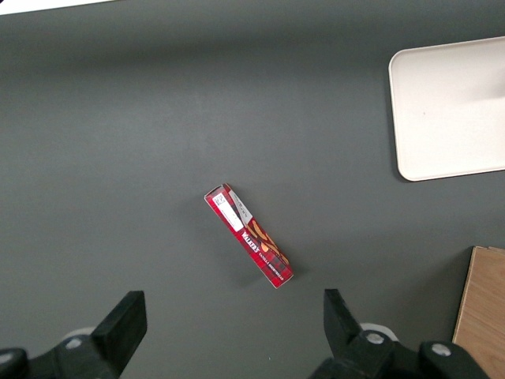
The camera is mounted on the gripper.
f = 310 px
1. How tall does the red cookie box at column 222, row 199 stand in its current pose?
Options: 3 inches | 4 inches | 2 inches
4 inches
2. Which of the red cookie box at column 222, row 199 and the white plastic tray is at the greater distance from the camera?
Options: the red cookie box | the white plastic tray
the white plastic tray
